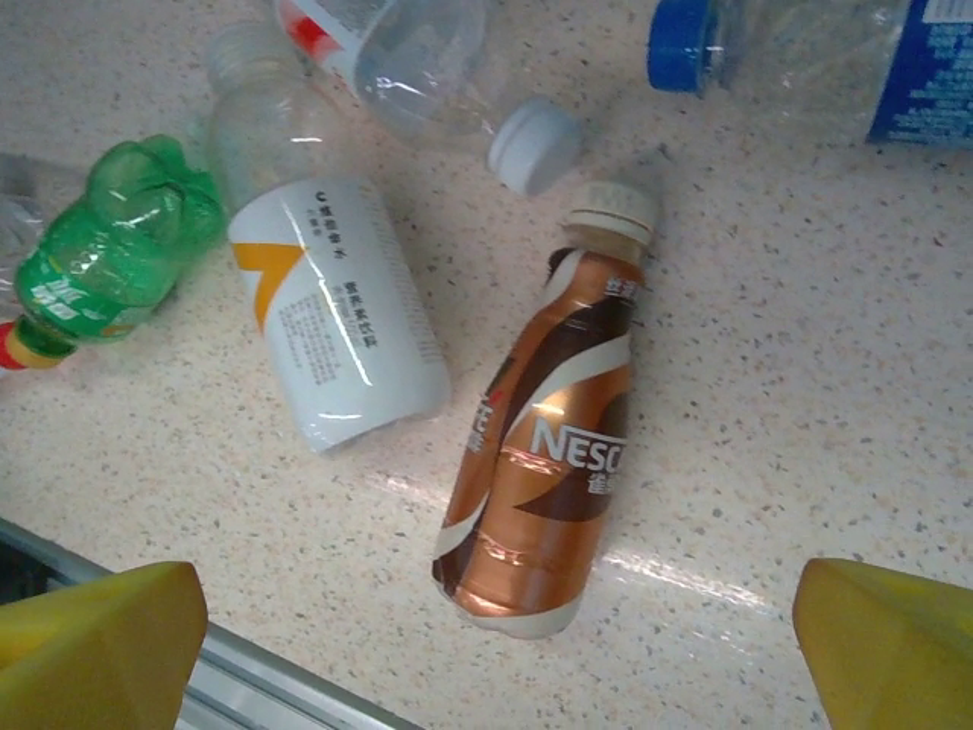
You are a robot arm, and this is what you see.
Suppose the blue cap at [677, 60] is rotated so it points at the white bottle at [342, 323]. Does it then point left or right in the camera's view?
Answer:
left
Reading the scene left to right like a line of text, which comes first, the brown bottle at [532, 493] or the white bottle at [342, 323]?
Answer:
the white bottle
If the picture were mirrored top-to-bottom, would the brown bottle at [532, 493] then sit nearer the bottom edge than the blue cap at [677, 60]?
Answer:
no
